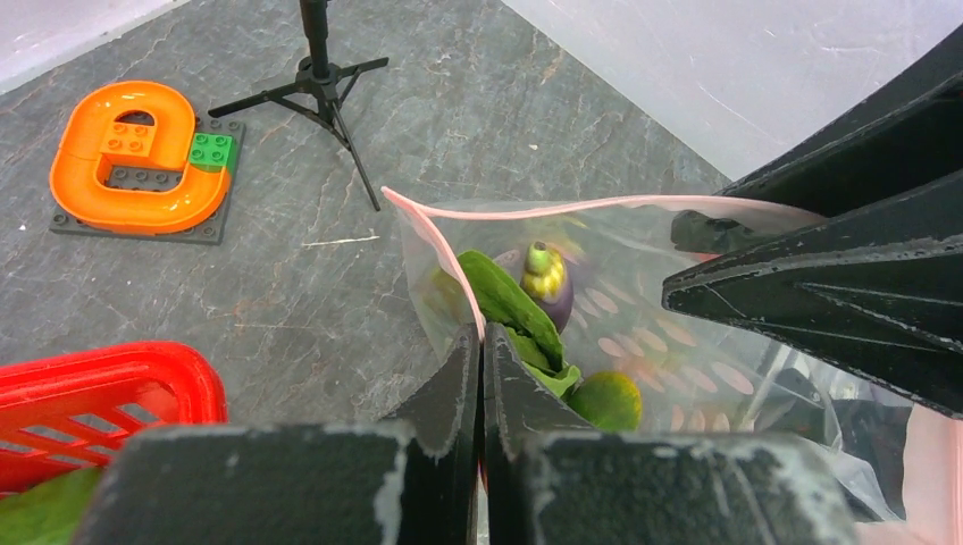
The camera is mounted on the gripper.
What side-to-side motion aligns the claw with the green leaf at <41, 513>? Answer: 20.3 cm left
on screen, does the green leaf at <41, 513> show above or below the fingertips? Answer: below
